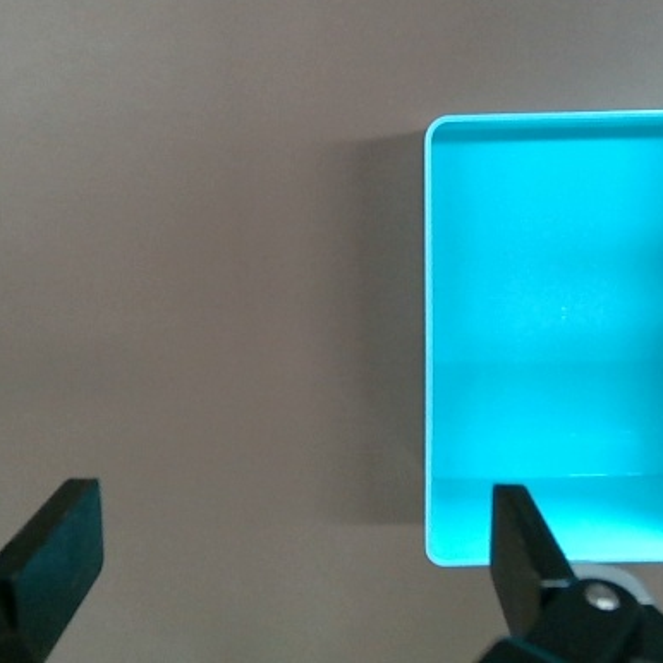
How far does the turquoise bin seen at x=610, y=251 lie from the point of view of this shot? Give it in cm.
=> 53 centimetres
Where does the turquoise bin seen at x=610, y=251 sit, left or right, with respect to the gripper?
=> Right
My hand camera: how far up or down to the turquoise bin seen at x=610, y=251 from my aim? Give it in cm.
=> 2 centimetres up
